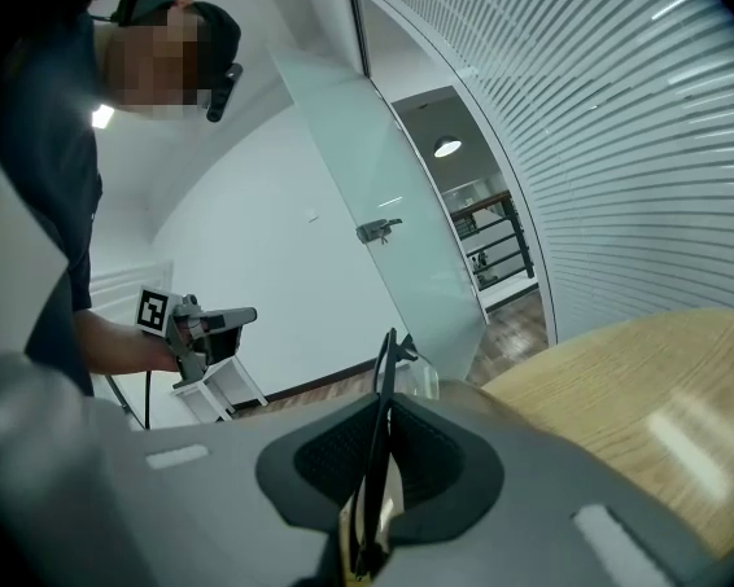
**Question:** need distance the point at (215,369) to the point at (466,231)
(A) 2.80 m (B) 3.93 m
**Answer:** (A)

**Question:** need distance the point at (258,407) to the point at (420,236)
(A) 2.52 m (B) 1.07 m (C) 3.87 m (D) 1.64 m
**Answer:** (A)

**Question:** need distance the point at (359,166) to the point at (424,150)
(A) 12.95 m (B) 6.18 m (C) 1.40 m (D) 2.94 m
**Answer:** (D)

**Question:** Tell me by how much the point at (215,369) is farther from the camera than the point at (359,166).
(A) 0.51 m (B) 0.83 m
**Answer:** (B)

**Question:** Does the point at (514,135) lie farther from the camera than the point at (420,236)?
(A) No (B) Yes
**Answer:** (A)

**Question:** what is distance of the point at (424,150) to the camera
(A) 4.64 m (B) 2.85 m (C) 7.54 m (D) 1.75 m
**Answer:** (B)

